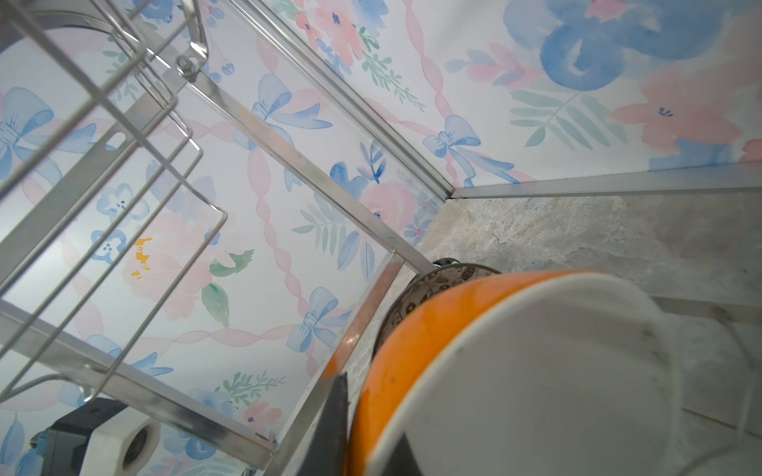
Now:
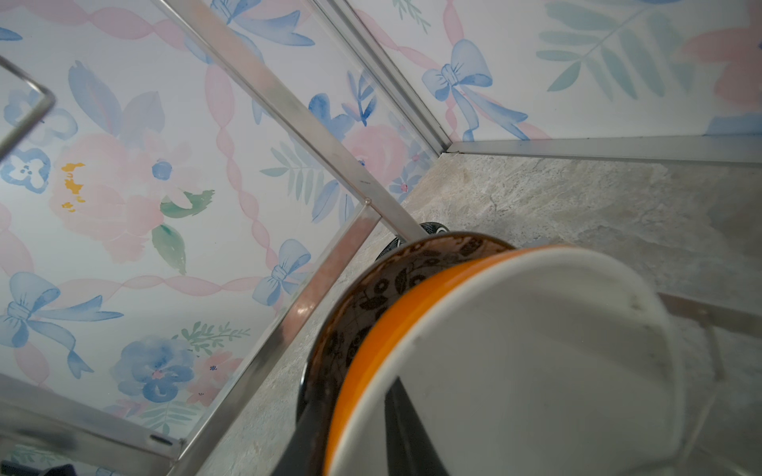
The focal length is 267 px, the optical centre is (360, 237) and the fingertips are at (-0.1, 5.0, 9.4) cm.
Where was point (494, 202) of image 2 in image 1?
[497, 237]
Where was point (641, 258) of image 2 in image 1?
[613, 268]
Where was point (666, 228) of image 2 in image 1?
[627, 244]
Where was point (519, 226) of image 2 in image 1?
[519, 254]
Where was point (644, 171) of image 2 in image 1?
[607, 202]
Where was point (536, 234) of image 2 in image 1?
[533, 259]
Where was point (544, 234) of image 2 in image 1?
[539, 258]
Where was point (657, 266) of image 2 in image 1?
[625, 273]
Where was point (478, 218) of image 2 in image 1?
[485, 251]
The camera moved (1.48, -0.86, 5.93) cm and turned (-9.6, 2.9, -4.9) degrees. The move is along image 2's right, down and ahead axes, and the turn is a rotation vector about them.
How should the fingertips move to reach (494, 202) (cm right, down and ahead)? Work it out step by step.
Same point in image 1: (497, 237)
Lens distortion: small
With the camera's turn undone = (497, 237) rotated by (9.6, -2.9, 4.9) degrees = (483, 204)
Shift in x = 483 - 494 = -11 px
Pixels from centre = 483 - 360 = 123 px
Depth = (focal length * move right - pixels from centre * move ahead) / shift = (267 * 1.48 - 123 * 5.93) / (-11) = (395.16 - 729.39) / (-11) = -334.23 / (-11) = 30.4 cm
Right of the camera ~ 15.4 cm
Down from the camera ~ -3.7 cm
From the fingertips = (right, down, depth) - fingertips = (15.4, -3.7, 30.4) - (-0.1, 5.0, 9.4) = (15.5, -8.7, 21.0) cm
Between the fingers? no
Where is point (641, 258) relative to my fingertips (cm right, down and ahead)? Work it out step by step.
Same point in image 1: (613, 268)
Lens distortion: small
With the camera's turn undone = (613, 268) rotated by (9.6, -2.9, 4.9) degrees = (584, 243)
Shift in x = 584 - 641 = -57 px
Pixels from centre = 584 - 360 = 224 px
Depth = (focal length * move right - pixels from centre * move ahead) / shift = (267 * 1.48 - 224 * 5.93) / (-57) = (395.16 - 1328.32) / (-57) = -933.16 / (-57) = 16.4 cm
Right of the camera = (x - centre x) * depth / focal length = (641 - 360) * 16.4 / 267 = 17.3 cm
Down from the camera = (y - centre y) * depth / focal length = (258 - 237) * 16.4 / 267 = 1.3 cm
From the fingertips = (right, down, depth) - fingertips = (17.3, 1.3, 16.4) - (-0.1, 5.0, 9.4) = (17.4, -3.7, 7.0) cm
Between the fingers? no
